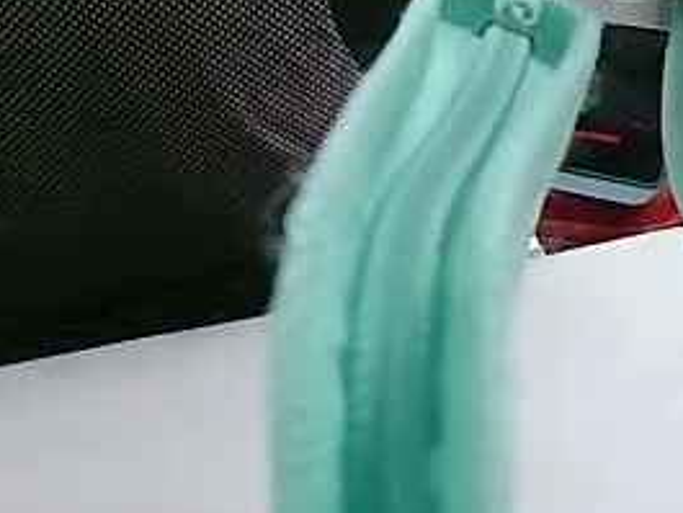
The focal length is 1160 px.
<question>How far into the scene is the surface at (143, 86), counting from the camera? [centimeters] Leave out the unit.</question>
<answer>70.6</answer>
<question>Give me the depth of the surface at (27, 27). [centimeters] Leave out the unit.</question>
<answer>67.6</answer>
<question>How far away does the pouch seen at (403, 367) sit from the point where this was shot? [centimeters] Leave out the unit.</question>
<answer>10.2</answer>
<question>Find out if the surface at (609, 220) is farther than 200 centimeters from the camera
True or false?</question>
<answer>False</answer>
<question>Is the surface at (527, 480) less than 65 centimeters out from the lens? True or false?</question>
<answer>True</answer>
